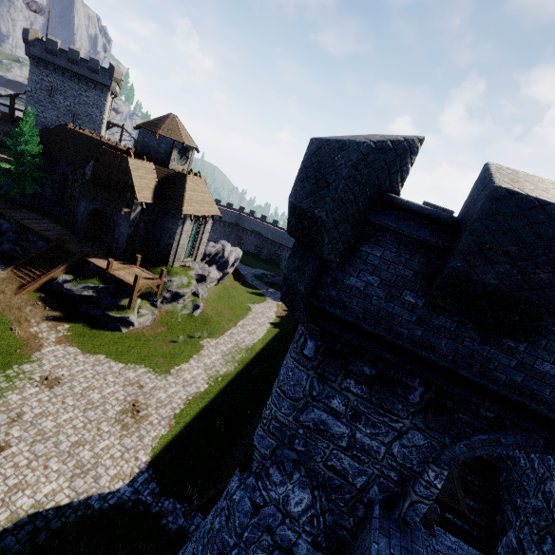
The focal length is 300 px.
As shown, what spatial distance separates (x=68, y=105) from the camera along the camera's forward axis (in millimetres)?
44550

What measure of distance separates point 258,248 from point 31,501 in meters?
55.0

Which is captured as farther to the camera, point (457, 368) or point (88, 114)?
point (88, 114)

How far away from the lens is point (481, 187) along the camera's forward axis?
436 centimetres

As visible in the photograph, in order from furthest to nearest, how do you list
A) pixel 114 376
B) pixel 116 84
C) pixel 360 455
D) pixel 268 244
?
pixel 268 244 → pixel 116 84 → pixel 114 376 → pixel 360 455

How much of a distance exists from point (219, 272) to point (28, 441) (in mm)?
23401

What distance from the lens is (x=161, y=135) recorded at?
28.5m

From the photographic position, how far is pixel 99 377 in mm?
20101

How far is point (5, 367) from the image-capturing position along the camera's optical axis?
721 inches

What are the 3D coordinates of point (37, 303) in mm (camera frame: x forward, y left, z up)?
(22617, 17870, -1920)

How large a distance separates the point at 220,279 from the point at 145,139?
17.1 meters

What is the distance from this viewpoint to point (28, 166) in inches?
1221

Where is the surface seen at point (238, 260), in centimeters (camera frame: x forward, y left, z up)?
(3858, 500, 216)

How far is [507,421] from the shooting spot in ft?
17.1

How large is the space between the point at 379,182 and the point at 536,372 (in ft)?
11.8

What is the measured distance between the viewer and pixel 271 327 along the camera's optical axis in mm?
35807

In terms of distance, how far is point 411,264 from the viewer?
4.83 m

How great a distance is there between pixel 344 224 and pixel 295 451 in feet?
16.6

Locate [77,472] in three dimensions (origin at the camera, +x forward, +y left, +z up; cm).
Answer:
(1470, 952, -928)

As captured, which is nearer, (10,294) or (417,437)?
(417,437)

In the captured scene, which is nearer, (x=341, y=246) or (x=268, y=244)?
(x=341, y=246)

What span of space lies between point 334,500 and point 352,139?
23.3 feet

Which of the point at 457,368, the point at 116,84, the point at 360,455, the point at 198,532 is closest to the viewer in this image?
the point at 457,368
